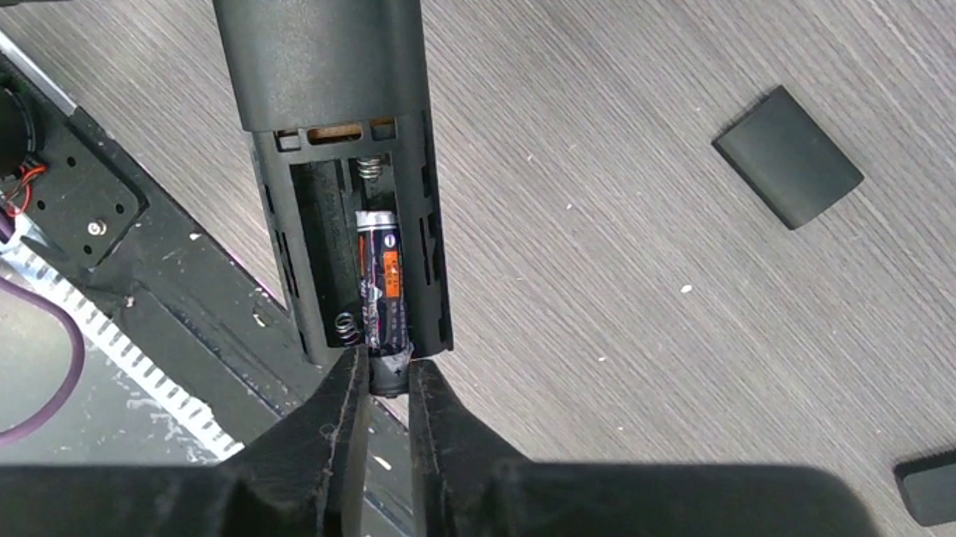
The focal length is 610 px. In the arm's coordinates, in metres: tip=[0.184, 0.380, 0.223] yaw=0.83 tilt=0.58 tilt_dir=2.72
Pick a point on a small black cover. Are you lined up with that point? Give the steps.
Small black cover: at (774, 146)
Spot straight below the gripper: (388, 366)
Offset right in the picture ≈ 0.149 m
Offset up in the picture ≈ 0.040 m
Picture right, in the arm's axes = (cos(yaw), sin(yaw)) = (cos(0.83), sin(0.83)) = (0.675, 0.738)
Picture up, in the arm's axes = (-sin(yaw), cos(yaw)) = (-0.738, 0.675)
Move = offset right × picture right + offset up × picture up = 0.149 × (0.675, 0.738) + 0.040 × (-0.738, 0.675) = (0.071, 0.137) m
Goal = tip + move = (0.184, 0.380) + (0.071, 0.137) = (0.255, 0.517) m
Distance to move = √(0.071² + 0.137²) = 0.154 m
Lined up (within 0.02 m)? 0.154 ≥ 0.02, so no
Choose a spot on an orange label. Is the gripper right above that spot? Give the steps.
Orange label: at (391, 255)
Spot straight below the gripper: (388, 366)
Offset right in the picture ≈ 0.003 m
Offset up in the picture ≈ 0.030 m
Picture right, in the arm's axes = (cos(yaw), sin(yaw)) = (cos(0.83), sin(0.83)) = (0.675, 0.738)
Picture up, in the arm's axes = (-sin(yaw), cos(yaw)) = (-0.738, 0.675)
Move = offset right × picture right + offset up × picture up = 0.003 × (0.675, 0.738) + 0.030 × (-0.738, 0.675) = (-0.020, 0.022) m
Goal = tip + move = (0.184, 0.380) + (-0.020, 0.022) = (0.164, 0.402) m
Distance to move = √((-0.020)² + 0.022²) = 0.030 m
Lined up (within 0.02 m)? 0.030 ≥ 0.02, so no
